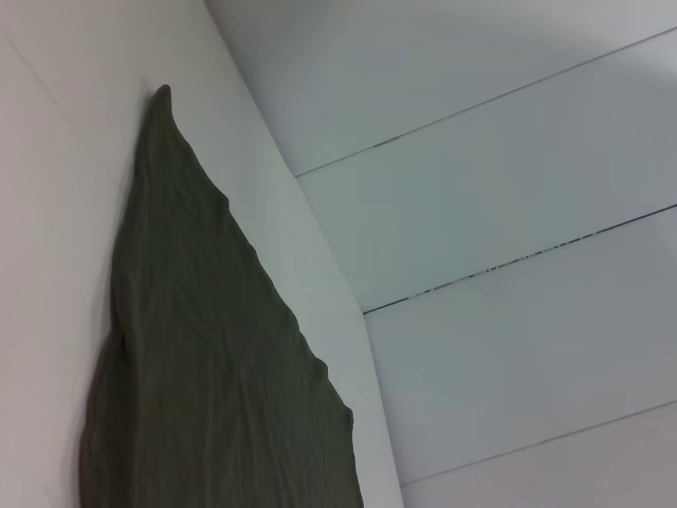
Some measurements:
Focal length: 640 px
[INFO] the point at (x=431, y=106) distance from viewpoint: 41.8 in.
[INFO] the point at (x=574, y=308) z-depth: 47.0 in.
[INFO] distance camera to the point at (x=43, y=80): 14.9 in.
[INFO] the point at (x=187, y=140) distance to camera: 23.7 in.
